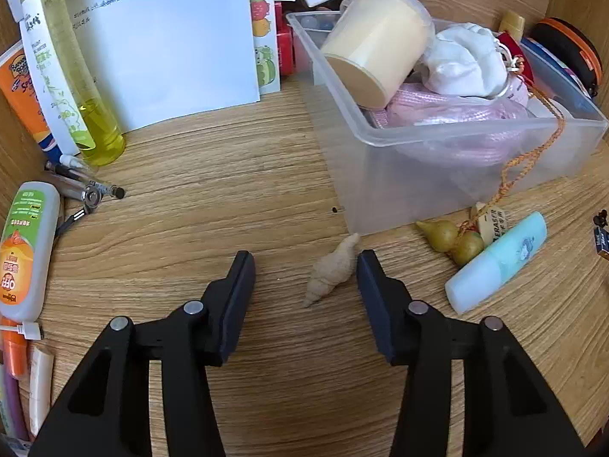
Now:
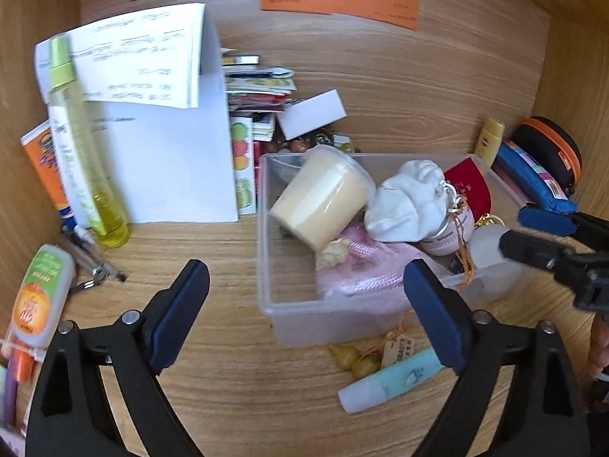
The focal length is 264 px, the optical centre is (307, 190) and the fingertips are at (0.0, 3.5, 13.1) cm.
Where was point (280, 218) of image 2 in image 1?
[339, 57]
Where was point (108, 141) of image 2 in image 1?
[92, 35]
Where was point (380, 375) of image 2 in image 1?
[493, 250]
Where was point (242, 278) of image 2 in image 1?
[281, 157]
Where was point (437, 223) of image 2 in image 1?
[502, 77]
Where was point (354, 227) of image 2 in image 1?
[412, 84]
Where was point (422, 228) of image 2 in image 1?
[488, 82]
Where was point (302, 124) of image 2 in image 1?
out of view
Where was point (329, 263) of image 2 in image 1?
[408, 106]
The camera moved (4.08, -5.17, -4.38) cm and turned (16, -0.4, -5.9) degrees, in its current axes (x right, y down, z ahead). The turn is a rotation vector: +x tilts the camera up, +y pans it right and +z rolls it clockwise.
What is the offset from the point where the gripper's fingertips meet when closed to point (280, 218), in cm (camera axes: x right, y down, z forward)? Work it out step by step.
Same point in image 1: (339, 57)
Lens distortion: too large to triangulate
Depth by eye ≈ 18.7 cm
Right of the camera = (x - centre x) × depth / focal length = (280 - 307) × 18.7 / 264 = -1.9 cm
Down from the camera = (y - centre y) × depth / focal length = (218 - 190) × 18.7 / 264 = 2.0 cm
From the fingertips = (right, down, depth) - fingertips = (-1.9, 2.0, 18.7) - (0.0, 3.5, 13.1) = (-1.9, -1.5, 5.6) cm
Is that point where the fingertips would close? no
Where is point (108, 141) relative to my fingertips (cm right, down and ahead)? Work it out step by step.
Same point in image 1: (92, 35)
Lens distortion: too large to triangulate
Depth by eye ≈ 20.4 cm
Right of the camera ≈ -19.8 cm
Down from the camera ≈ -4.9 cm
From the fingertips = (right, down, depth) - fingertips = (-19.8, -4.9, 20.4) - (0.0, 3.5, 13.1) = (-19.8, -8.4, 7.3) cm
Is that point where the fingertips would close? no
